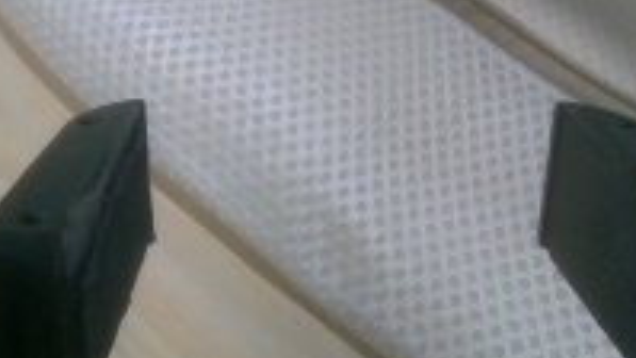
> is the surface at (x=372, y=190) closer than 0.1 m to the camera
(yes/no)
No.
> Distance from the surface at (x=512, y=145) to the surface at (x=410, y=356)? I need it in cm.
Roughly 5.4 cm.
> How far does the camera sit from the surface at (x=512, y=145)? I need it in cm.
Roughly 16.4 cm.
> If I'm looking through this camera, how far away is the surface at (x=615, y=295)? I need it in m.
Roughly 0.086 m.
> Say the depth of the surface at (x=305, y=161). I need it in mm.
Roughly 158 mm.
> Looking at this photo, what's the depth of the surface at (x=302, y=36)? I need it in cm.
Roughly 16.9 cm.
